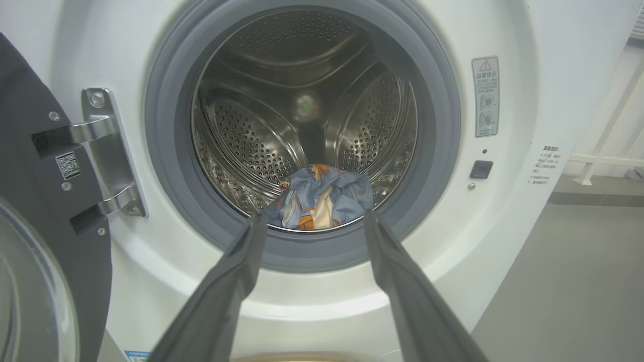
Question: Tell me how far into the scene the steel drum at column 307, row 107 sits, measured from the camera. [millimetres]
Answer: 553

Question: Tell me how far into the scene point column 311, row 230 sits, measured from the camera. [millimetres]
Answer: 398

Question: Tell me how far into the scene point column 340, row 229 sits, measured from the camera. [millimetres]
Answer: 398

